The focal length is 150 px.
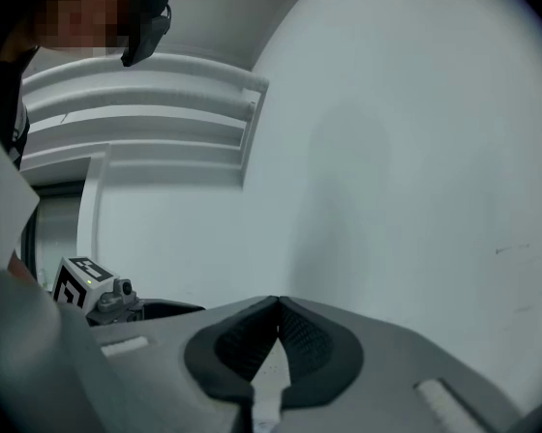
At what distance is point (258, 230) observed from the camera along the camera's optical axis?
778 mm

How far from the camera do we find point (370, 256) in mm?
274

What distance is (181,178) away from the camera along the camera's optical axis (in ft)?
2.827

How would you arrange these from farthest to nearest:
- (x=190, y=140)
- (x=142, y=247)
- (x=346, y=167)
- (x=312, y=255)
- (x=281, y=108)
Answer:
(x=190, y=140)
(x=142, y=247)
(x=281, y=108)
(x=312, y=255)
(x=346, y=167)

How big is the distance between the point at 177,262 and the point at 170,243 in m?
0.118

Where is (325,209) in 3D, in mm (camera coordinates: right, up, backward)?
(152, 21, -391)

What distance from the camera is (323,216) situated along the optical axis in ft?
1.307

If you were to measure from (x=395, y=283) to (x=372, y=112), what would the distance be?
1.239 feet

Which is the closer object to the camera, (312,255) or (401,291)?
(401,291)

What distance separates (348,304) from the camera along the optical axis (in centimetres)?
31.0

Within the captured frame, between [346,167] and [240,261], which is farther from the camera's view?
[240,261]

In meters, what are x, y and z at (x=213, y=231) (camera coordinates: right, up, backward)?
(-0.360, -0.091, -0.878)

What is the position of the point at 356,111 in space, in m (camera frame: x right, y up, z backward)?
(0.207, 0.263, -0.286)

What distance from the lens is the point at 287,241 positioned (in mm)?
550

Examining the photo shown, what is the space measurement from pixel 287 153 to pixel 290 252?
1.263ft

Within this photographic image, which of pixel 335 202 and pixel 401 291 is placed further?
pixel 335 202

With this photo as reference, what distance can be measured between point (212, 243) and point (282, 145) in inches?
26.49

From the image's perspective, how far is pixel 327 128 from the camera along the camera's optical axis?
14.64 inches

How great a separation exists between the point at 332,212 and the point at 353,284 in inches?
7.66

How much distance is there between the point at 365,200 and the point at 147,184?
1.090 m

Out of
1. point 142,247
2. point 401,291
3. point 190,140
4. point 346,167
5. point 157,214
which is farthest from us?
point 190,140

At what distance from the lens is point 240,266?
0.899 m

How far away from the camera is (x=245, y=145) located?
0.993m
